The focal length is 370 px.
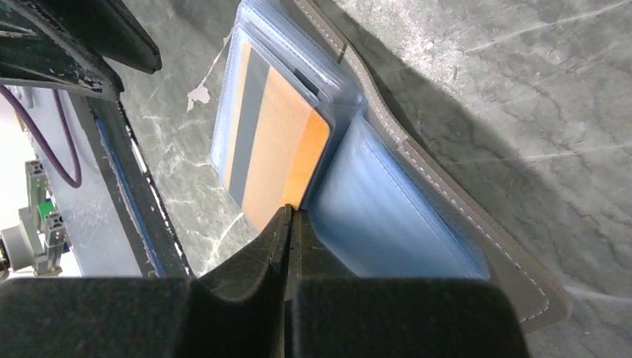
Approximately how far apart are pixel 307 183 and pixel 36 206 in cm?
91.3

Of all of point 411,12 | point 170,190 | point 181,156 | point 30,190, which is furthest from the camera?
point 30,190

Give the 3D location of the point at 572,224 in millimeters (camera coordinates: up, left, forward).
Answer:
(-13, -71, 103)

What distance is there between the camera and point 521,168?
4.28 inches

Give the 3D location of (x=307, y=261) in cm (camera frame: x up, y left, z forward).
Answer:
(-2.0, 0.2, 9.0)

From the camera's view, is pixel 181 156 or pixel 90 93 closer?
pixel 90 93

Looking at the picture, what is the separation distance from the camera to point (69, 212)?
0.632m

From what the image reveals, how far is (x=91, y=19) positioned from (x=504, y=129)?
0.179 metres

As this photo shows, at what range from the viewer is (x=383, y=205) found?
0.122 metres

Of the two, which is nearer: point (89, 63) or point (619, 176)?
point (619, 176)

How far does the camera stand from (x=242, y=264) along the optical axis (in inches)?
3.44

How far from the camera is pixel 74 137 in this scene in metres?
0.467

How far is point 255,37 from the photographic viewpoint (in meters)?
0.138

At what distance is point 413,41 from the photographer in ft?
0.399

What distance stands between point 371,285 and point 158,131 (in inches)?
11.23

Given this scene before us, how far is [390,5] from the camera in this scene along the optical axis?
0.124m

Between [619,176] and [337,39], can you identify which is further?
[337,39]

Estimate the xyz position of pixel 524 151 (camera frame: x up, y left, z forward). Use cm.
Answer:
(0.8, -6.0, 10.7)

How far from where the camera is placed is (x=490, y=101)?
110 millimetres

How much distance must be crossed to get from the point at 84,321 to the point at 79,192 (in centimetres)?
59.9

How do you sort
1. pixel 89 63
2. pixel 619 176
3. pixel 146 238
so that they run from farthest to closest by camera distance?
pixel 146 238 → pixel 89 63 → pixel 619 176

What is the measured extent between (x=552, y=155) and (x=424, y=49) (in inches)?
1.96

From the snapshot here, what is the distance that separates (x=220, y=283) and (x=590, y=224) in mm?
97
